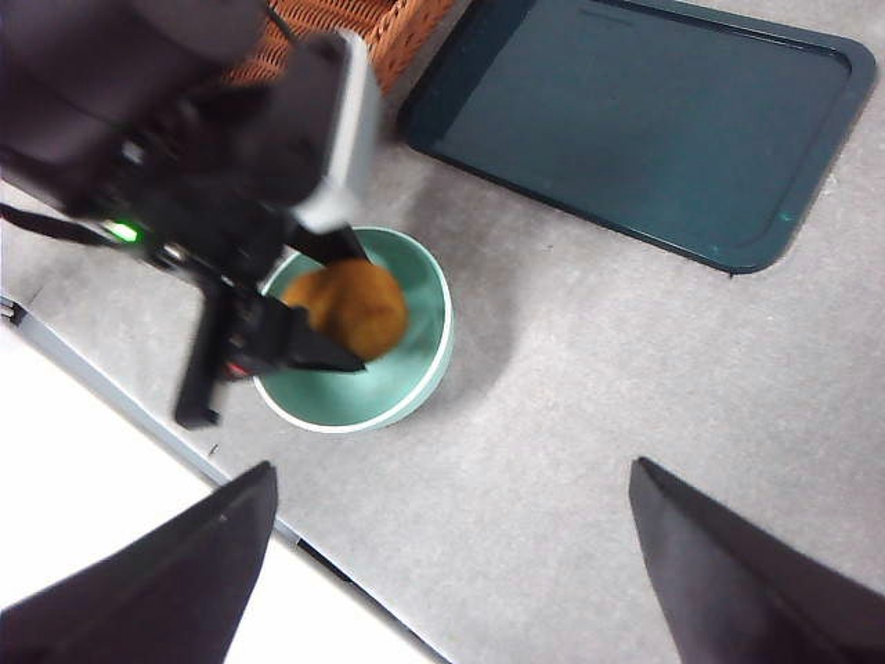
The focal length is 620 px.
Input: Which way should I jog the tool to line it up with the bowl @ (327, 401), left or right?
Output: left
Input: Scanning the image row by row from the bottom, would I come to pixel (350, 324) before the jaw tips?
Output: no
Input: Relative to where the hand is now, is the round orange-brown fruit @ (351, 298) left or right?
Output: left
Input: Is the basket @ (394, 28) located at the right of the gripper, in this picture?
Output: no
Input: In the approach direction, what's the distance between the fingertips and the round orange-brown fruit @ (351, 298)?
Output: 19.5 centimetres
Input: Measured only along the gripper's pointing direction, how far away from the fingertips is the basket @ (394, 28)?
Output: 33.4 centimetres
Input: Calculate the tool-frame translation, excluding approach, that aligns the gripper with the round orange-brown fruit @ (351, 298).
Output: 5.2 centimetres to the left, 2.7 centimetres down
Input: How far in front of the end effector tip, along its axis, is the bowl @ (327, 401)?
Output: 20.6 centimetres
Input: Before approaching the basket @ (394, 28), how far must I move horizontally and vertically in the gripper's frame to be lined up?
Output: 3.7 centimetres to the left, 10.7 centimetres up
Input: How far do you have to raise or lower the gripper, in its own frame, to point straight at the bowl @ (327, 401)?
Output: 9.1 centimetres down
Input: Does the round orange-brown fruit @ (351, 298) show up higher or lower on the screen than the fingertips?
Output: higher
